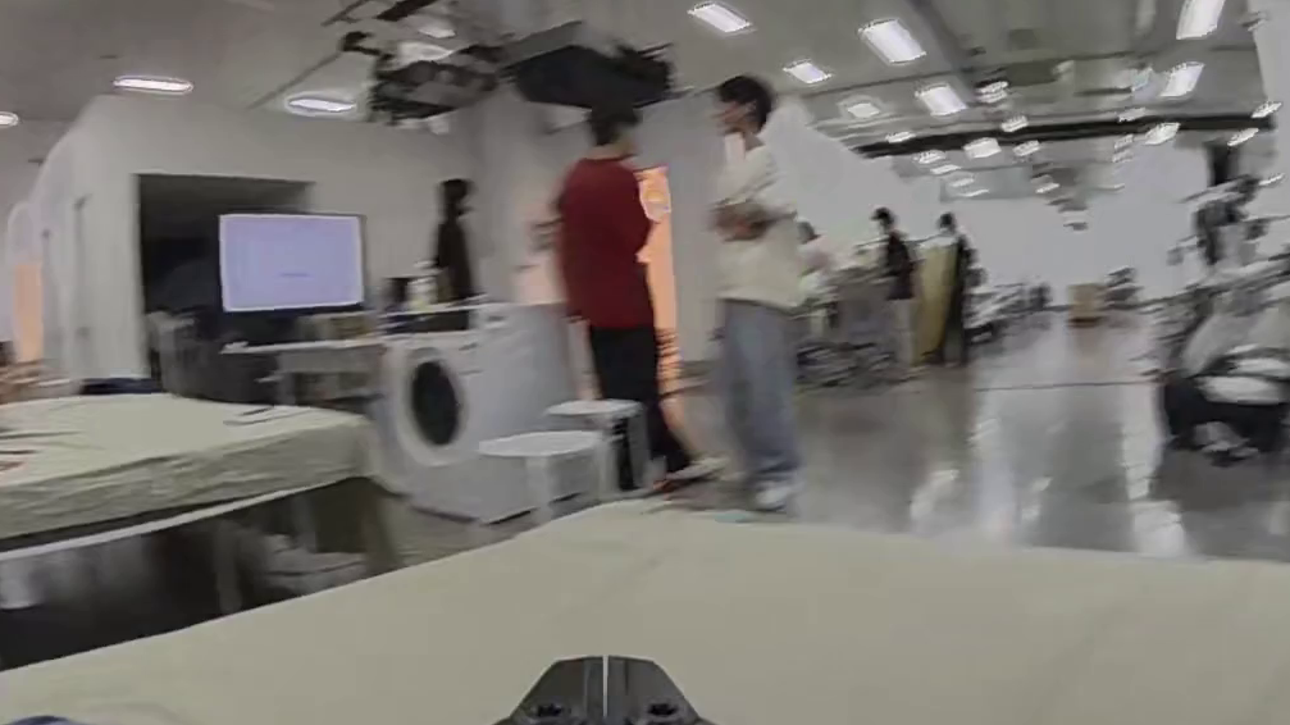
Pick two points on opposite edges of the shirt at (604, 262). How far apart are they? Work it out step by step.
True size: about 70.6 cm
Edge pixels: (604, 158), (604, 329)
Size in pixels = 329 - 158 = 171 px
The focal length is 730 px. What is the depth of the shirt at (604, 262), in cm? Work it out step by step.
Depth = focal length * true size / size in pixels = 730 * 70.6 / 171 = 301.4 cm
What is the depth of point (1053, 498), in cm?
260.7
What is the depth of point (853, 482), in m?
3.260
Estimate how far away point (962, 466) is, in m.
3.323
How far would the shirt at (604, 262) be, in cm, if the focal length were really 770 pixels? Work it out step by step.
Depth = focal length * true size / size in pixels = 770 * 70.6 / 171 = 317.9 cm
